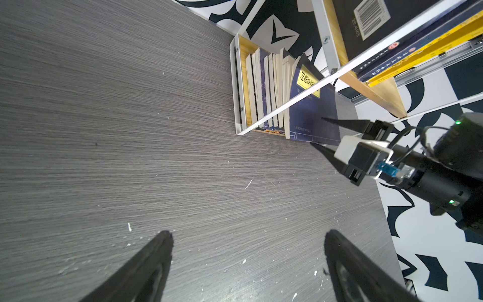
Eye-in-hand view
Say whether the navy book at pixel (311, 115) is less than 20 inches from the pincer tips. yep
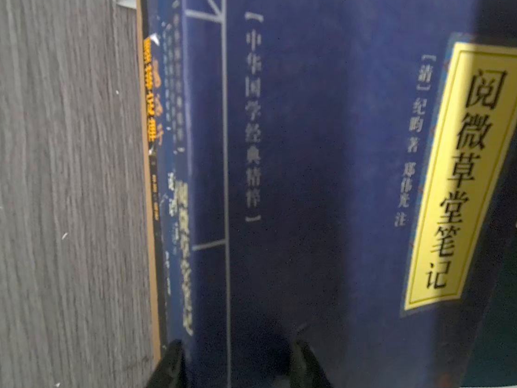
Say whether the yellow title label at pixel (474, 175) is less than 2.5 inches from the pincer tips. nope
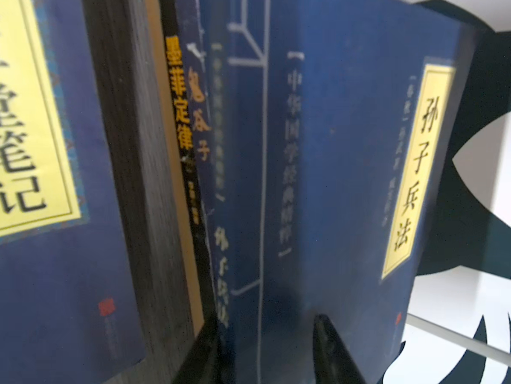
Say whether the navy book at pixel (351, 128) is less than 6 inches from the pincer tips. yep
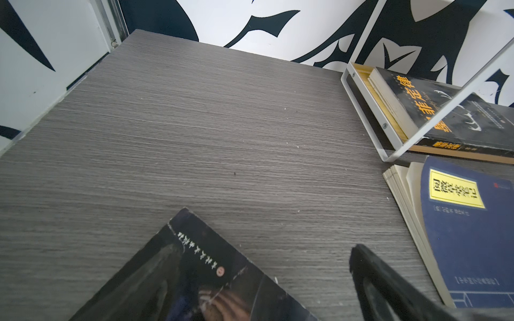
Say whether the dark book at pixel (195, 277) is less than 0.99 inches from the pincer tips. nope
